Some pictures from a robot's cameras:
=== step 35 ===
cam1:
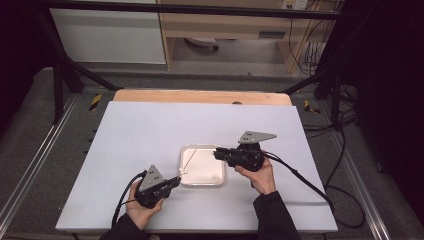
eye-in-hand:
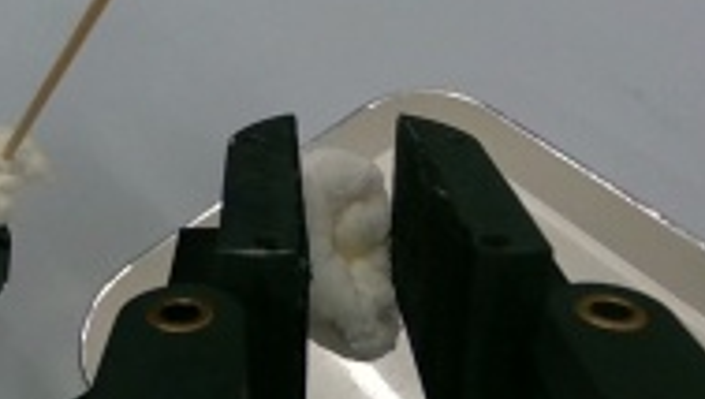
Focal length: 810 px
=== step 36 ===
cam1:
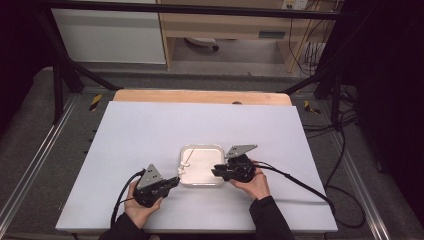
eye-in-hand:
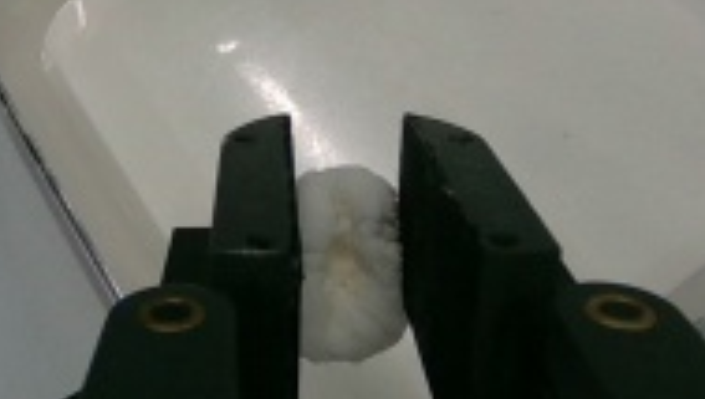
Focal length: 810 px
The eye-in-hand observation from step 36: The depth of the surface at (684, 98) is 16 cm.
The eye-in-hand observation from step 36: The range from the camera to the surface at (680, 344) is 7 cm.
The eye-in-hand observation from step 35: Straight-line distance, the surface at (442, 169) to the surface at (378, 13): 26 cm.
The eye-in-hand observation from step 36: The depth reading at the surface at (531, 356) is 8 cm.
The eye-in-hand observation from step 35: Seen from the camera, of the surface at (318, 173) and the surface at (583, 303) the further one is the surface at (318, 173).
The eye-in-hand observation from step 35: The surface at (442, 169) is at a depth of 9 cm.
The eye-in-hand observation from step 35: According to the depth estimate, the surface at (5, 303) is 27 cm from the camera.
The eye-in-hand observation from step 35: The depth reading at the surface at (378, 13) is 34 cm.
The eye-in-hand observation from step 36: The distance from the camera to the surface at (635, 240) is 15 cm.
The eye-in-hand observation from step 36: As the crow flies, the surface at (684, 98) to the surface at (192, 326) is 12 cm.
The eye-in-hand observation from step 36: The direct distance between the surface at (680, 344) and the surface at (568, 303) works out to 1 cm.
